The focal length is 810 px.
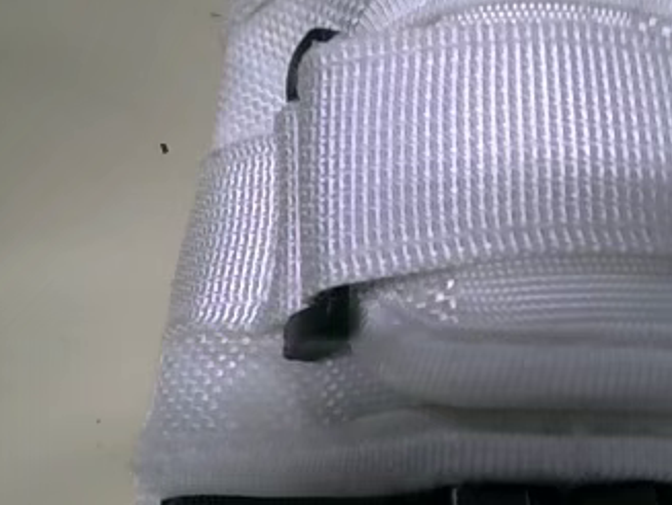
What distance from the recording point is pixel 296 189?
0.073 meters

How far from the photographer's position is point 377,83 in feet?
0.232

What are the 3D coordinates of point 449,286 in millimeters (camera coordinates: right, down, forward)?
(9, 3, 63)

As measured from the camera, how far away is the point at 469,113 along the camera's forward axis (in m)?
0.067

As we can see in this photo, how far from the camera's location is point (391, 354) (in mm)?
66

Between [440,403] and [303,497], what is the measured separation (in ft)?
0.068

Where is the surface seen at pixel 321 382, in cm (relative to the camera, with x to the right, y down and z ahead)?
(-0.1, 1.2, 7.2)

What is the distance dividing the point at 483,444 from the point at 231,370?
25 mm

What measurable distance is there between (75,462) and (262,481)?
0.098ft

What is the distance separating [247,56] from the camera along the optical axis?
9.2cm

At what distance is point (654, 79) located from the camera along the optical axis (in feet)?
0.217

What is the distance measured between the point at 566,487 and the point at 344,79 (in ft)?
0.133

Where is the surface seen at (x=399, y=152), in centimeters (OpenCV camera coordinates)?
(0.6, -0.8, 6.9)

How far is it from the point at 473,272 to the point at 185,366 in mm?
32

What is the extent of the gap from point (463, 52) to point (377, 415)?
3.2cm

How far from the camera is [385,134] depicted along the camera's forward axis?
6.9cm

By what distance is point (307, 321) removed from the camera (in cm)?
7.0

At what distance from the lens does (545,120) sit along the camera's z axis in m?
0.065
